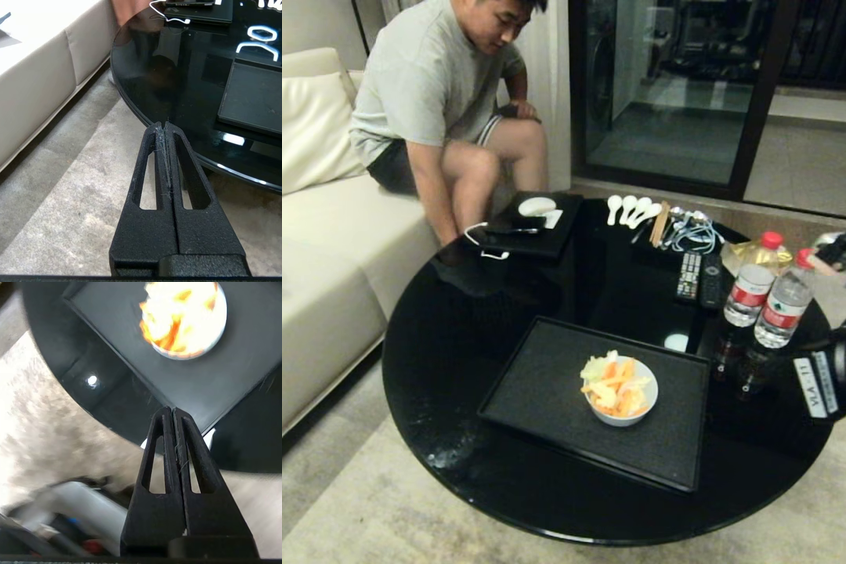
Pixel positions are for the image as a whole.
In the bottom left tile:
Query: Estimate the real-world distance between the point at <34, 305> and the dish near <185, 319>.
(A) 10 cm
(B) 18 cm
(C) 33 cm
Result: (C) 33 cm
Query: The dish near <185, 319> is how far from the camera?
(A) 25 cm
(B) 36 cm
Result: (B) 36 cm
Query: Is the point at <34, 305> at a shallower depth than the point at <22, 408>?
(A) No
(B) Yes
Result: (B) Yes
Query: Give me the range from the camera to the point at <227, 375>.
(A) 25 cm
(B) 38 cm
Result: (B) 38 cm
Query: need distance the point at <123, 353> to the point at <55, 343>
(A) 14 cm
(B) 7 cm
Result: (A) 14 cm
